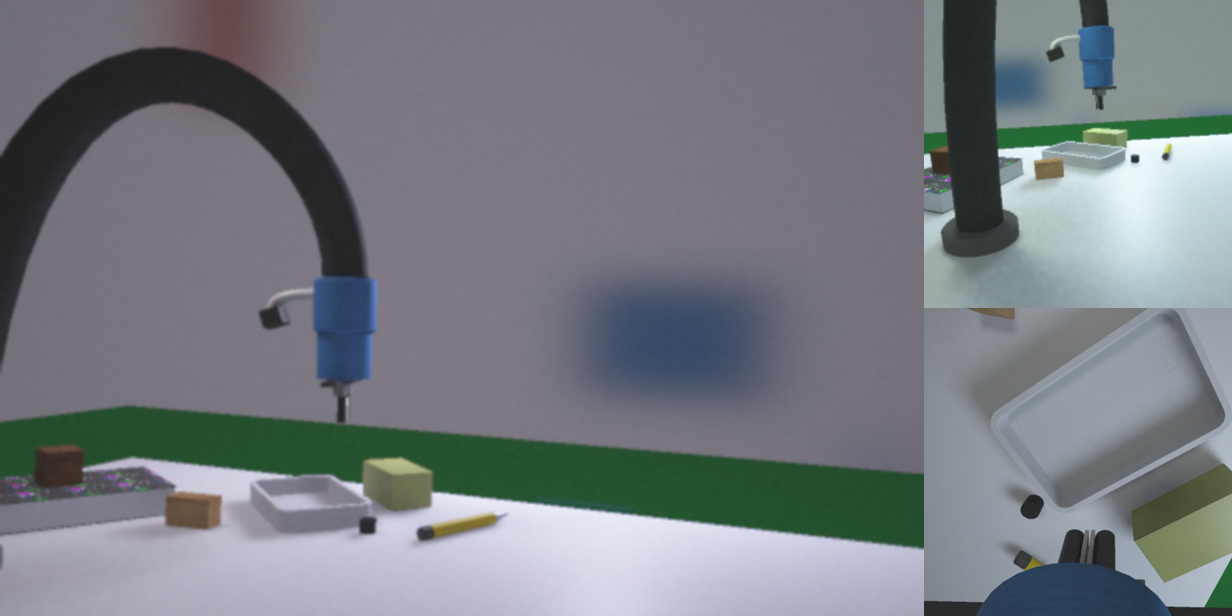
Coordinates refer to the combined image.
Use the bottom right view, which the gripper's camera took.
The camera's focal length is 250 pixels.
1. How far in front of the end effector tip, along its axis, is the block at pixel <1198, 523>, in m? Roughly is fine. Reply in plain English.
The approach depth from the fingertips to the block at pixel <1198, 523> is about 0.06 m.
